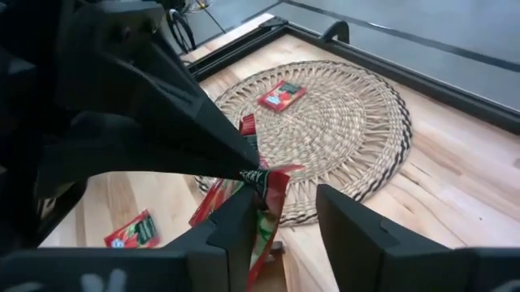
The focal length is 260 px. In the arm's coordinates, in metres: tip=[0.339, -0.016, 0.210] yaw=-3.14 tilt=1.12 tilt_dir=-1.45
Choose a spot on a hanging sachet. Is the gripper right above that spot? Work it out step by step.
Hanging sachet: pixel (264, 215)
Going straight down, the gripper lands: below the picture
Error right in the picture: about -0.007 m
Error up in the picture: about -0.013 m (as if seen from straight overhead; perspective puts the point's pixel above the landing spot)
Picture right, in the arm's axes = (cos(yaw), sin(yaw)) = (cos(-3.14), sin(-3.14)) = (-1.000, -0.002)
Picture up, in the arm's axes = (-sin(yaw), cos(yaw)) = (0.002, -1.000)
Move = error right * picture right + error up * picture up = -0.007 * (-1.000, -0.002) + (-0.013) * (0.002, -1.000) = (0.007, 0.013) m
Goal = tip + move = (0.339, -0.016) + (0.007, 0.013) = (0.346, -0.003) m
Distance to move = sqrt(0.007^2 + 0.013^2) = 0.015 m
Lined up (within 0.02 m)? 0.015 < 0.02, so yes
